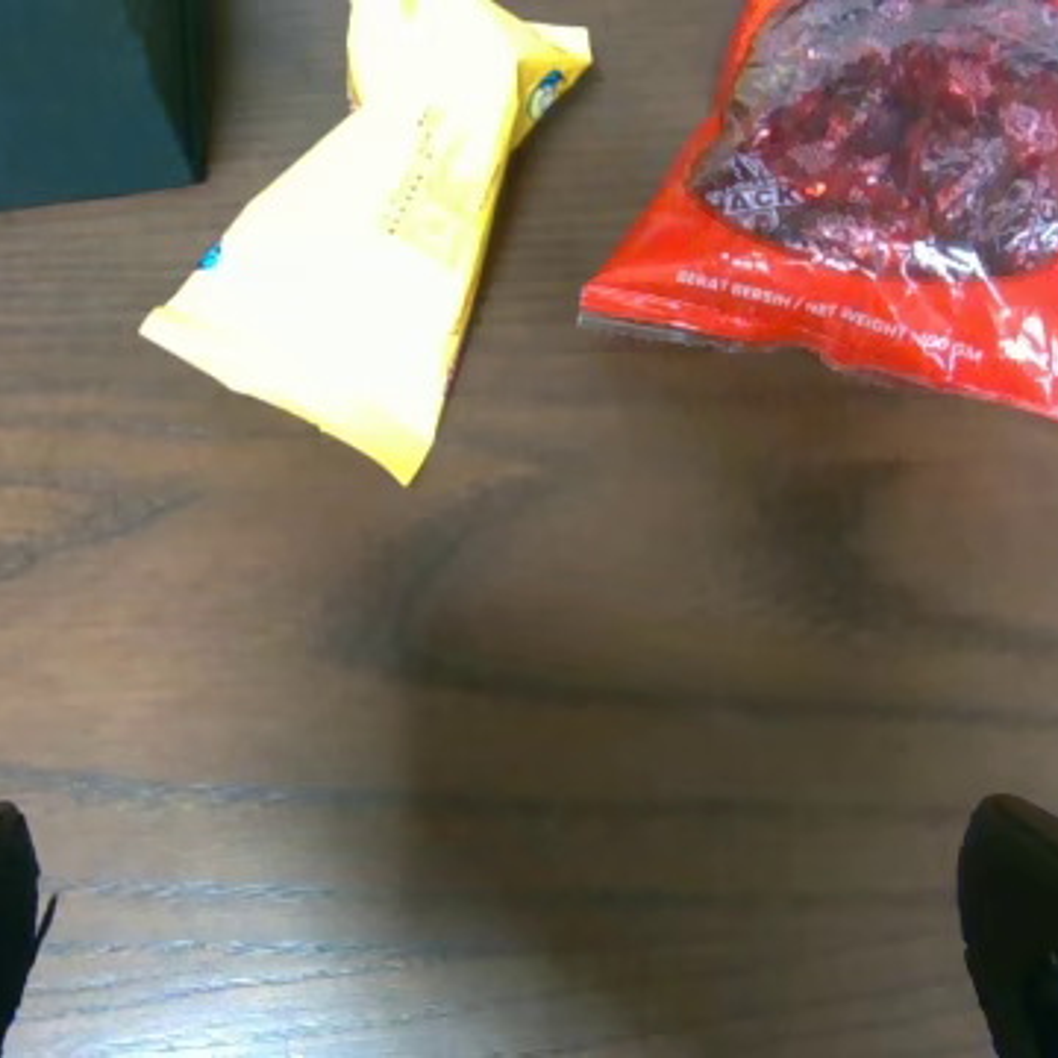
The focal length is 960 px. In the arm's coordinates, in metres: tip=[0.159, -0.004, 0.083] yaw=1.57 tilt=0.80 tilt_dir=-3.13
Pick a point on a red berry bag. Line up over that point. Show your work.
Red berry bag: at (883, 224)
Spot straight below the gripper: (489, 883)
Gap right in the image ≈ 0.080 m
Gap up in the image ≈ 0.129 m
Image right, in the arm's axes = (cos(yaw), sin(yaw)) = (cos(1.57), sin(1.57)) = (0.001, 1.000)
Image up, in the arm's axes = (-sin(yaw), cos(yaw)) = (-1.000, 0.001)
Move = gap right · image right + gap up · image up = 0.080 · (0.001, 1.000) + 0.129 · (-1.000, 0.001) = (-0.129, 0.080) m
New position = tip + move = (0.159, -0.004) + (-0.129, 0.080) = (0.030, 0.076) m
Distance to move = √((-0.129)² + 0.080²) = 0.152 m
Lined up before moving (within 0.02 m)? 0.152 ≥ 0.02, so no
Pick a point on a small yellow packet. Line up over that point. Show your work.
Small yellow packet: at (312, 312)
Spot straight below the gripper: (489, 883)
Gap right in the image ≈ -0.039 m
Gap up in the image ≈ 0.115 m
Image right, in the arm's axes = (cos(yaw), sin(yaw)) = (cos(1.57), sin(1.57)) = (0.001, 1.000)
Image up, in the arm's axes = (-sin(yaw), cos(yaw)) = (-1.000, 0.001)
Move = gap right · image right + gap up · image up = -0.039 · (0.001, 1.000) + 0.115 · (-1.000, 0.001) = (-0.115, -0.039) m
New position = tip + move = (0.159, -0.004) + (-0.115, -0.039) = (0.044, -0.043) m
Distance to move = √((-0.115)² + (-0.039)²) = 0.121 m
Lined up before moving (within 0.02 m)? 0.121 ≥ 0.02, so no
